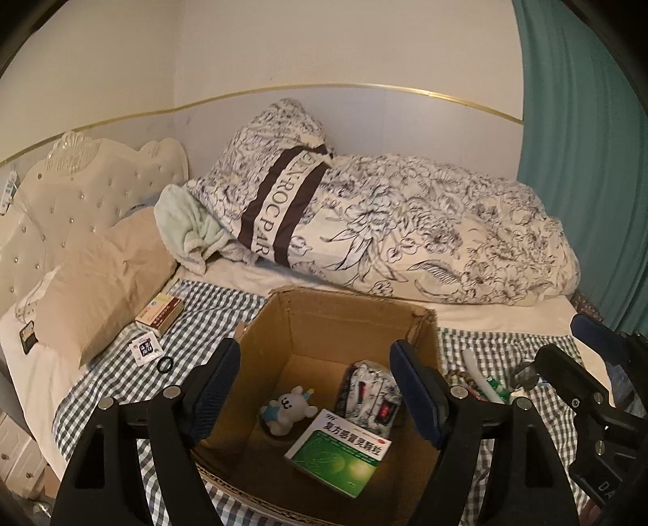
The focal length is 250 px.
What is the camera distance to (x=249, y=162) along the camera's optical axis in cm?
69.6

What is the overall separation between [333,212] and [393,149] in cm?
77.9

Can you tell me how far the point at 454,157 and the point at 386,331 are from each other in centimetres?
107.0

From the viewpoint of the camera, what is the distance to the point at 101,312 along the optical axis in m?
0.38

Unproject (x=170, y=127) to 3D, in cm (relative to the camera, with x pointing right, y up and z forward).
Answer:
(-96.9, 101.5, 125.6)

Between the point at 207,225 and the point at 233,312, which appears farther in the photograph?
the point at 207,225

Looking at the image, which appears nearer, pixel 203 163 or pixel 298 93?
pixel 298 93

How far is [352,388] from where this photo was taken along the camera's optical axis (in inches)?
13.03

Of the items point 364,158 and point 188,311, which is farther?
point 364,158

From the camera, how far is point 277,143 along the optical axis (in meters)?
0.66

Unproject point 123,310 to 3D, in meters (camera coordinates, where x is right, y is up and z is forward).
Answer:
(-0.416, -0.072, 0.429)

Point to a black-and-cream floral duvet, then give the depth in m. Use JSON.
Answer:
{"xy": [425, 234], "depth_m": 0.520}

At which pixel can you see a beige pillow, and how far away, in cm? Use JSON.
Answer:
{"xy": [101, 279], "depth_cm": 43.8}

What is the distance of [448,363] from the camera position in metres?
0.40

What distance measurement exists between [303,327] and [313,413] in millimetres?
140

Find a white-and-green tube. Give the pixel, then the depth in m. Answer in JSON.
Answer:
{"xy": [497, 387], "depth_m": 0.333}

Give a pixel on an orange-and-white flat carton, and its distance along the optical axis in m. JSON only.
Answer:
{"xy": [159, 313], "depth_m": 0.470}

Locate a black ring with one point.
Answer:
(165, 364)

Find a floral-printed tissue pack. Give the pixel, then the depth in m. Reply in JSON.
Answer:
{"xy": [371, 394], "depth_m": 0.323}

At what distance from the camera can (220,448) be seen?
0.22 metres

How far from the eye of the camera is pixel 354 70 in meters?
0.88

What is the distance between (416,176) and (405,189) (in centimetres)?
9.5

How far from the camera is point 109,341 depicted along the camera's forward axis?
38.2 centimetres
